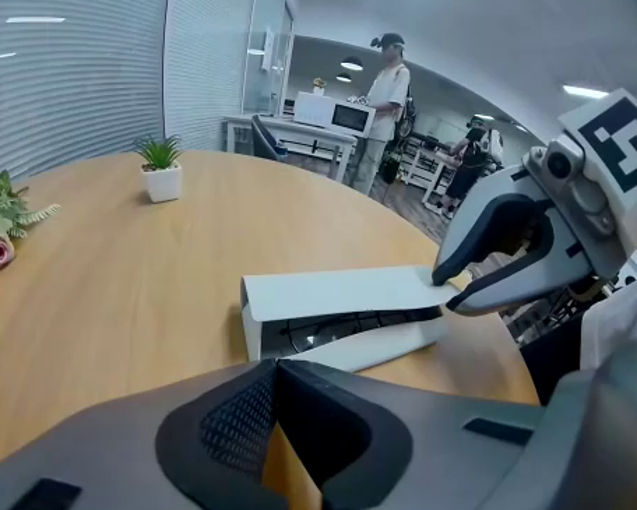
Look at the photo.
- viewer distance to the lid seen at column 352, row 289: 5.4 inches.
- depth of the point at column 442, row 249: 6.1 inches.
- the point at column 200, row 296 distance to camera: 5.7 inches.
